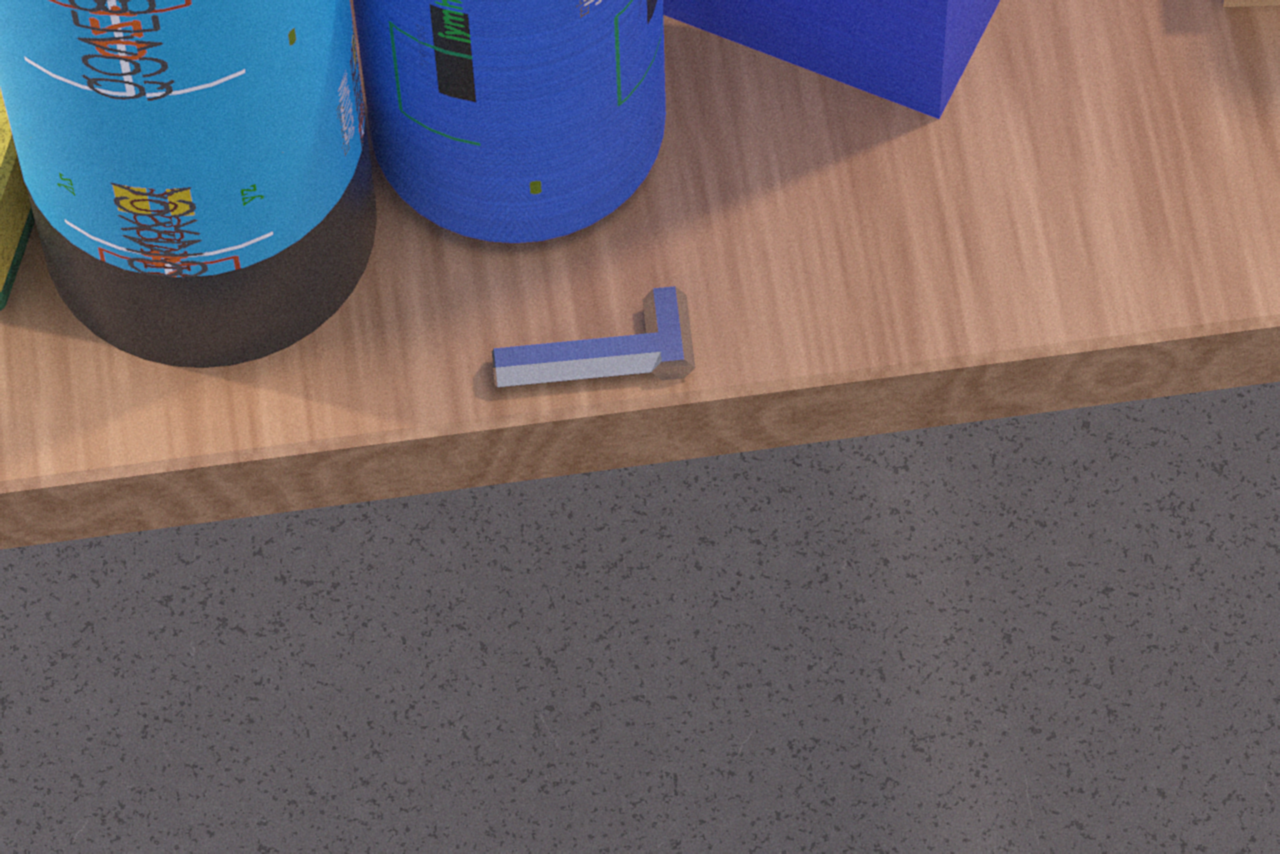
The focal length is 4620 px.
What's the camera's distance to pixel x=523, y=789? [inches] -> 70.1 in
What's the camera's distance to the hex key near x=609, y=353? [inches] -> 40.1 in
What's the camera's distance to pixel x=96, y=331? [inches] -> 40.6 in
